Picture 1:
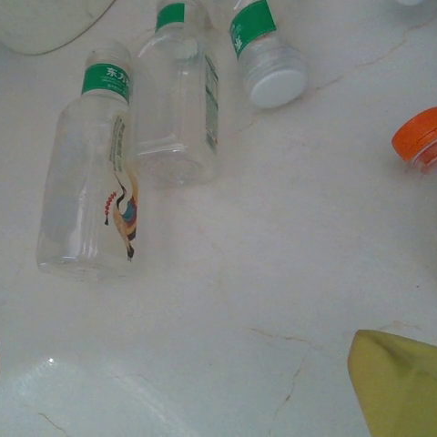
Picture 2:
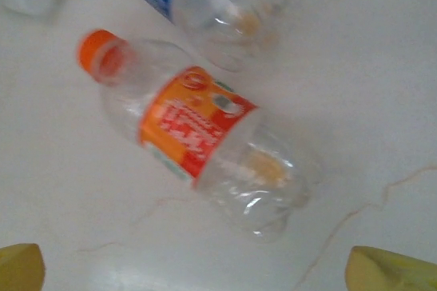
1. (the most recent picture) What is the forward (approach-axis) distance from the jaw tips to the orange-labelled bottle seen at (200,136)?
Around 6.5 centimeters.
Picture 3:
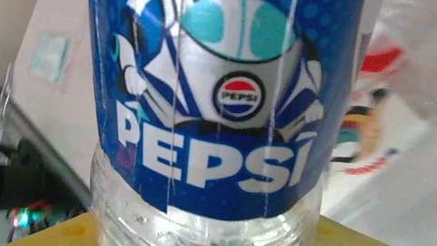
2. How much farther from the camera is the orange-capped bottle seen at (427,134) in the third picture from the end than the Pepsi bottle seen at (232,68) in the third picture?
12.9 centimeters.
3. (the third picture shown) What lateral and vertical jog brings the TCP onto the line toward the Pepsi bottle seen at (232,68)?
Right by 0.4 centimeters and up by 5.4 centimeters.
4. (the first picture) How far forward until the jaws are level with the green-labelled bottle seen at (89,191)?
Around 15.4 centimeters.
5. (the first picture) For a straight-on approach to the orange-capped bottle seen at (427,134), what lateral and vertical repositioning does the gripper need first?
Right by 13.0 centimeters and up by 2.9 centimeters.
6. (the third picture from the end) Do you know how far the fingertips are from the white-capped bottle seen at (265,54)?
Around 20.2 centimeters.
